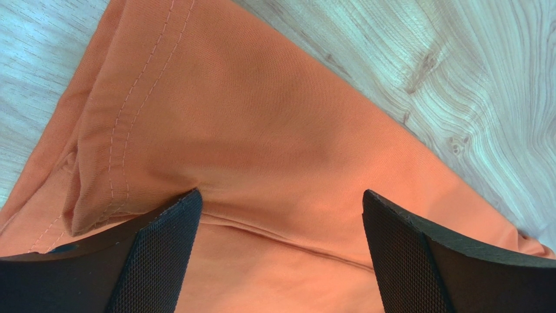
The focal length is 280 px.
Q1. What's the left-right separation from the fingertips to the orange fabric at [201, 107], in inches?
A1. 1.4 inches left

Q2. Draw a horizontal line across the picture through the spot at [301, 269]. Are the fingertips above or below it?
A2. above

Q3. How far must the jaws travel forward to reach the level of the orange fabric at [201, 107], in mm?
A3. approx. 17 millimeters

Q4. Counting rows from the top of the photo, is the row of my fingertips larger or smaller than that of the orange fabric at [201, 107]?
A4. larger

